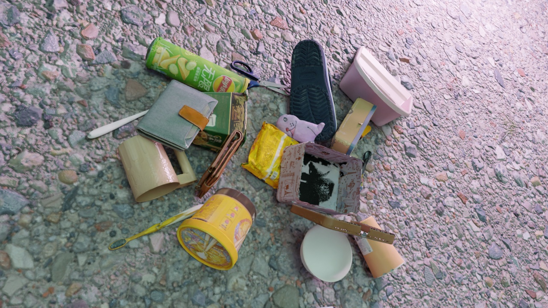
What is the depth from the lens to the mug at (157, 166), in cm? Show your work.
Opposite edges: (137, 135), (163, 195)
Real size across the line of sight ≈ 12.3 cm
Size in pixels = √((163 − 137)² + (195 − 135)²) = 65 px
Focal length ≈ 390 px
Distance from the camera = focal length × real size ÷ size in pixels = 390 × 12.3 ÷ 65 = 73.8 cm
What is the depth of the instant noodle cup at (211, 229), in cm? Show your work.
Opposite edges: (235, 189), (198, 261)
Real size across the line of sight ≈ 15.0 cm
Size in pixels = √((235 − 198)² + (261 − 189)²) = 81 px
Distance from the camera = focal length × real size ÷ size in pixels = 390 × 15.0 ÷ 81 = 72.2 cm
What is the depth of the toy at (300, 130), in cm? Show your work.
Opposite edges: (275, 123), (319, 133)
Real size across the line of sight ≈ 10.5 cm
Size in pixels = √((319 − 275)² + (133 − 123)²) = 45 px
Distance from the camera = focal length × real size ÷ size in pixels = 390 × 10.5 ÷ 45 = 91.0 cm
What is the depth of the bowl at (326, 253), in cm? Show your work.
Opposite edges: (324, 227), (324, 281)
Real size across the line of sight ≈ 11.4 cm
Size in pixels = 281 − 227 = 54 px
Distance from the camera = focal length × real size ÷ size in pixels = 390 × 11.4 ÷ 54 = 82.3 cm
